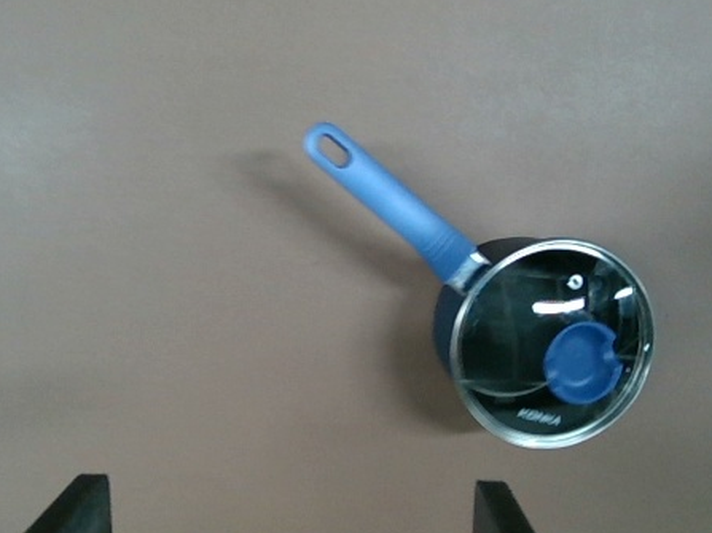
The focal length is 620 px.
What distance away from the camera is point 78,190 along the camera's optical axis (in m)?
0.516

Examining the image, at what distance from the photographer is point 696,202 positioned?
1.975 feet

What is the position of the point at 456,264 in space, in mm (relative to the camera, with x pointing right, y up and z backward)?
(78, 1, -488)

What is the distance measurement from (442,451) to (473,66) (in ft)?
1.178

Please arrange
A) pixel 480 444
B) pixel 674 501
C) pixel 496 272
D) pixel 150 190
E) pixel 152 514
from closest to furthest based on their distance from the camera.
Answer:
pixel 496 272
pixel 150 190
pixel 152 514
pixel 480 444
pixel 674 501

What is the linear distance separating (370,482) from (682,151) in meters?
0.432

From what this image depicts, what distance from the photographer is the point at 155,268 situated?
53.3 centimetres

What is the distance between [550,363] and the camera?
0.466m

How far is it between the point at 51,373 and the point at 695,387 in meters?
0.618

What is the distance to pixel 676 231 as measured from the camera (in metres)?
0.603

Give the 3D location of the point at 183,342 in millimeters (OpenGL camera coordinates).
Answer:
(-154, -69, -545)

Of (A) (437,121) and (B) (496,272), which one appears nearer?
(B) (496,272)

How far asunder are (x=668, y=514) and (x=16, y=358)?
65.6 cm

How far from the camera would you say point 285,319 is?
0.556m

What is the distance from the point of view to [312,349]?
564mm

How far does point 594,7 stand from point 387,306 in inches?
12.84

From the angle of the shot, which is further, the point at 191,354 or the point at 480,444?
the point at 480,444

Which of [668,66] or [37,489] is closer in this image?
[37,489]

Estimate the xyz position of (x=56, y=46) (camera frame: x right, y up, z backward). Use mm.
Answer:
(-247, 181, -500)

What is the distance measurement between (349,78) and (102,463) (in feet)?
1.346

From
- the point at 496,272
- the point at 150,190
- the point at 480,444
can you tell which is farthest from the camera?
the point at 480,444

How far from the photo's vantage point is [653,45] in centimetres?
57.6

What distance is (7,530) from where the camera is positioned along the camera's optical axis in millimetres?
542
